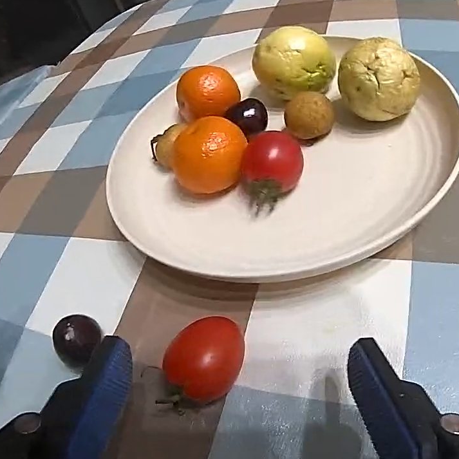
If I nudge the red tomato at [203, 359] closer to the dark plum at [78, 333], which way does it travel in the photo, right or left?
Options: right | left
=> left
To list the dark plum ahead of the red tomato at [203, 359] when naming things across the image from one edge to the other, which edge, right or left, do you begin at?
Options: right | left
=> left
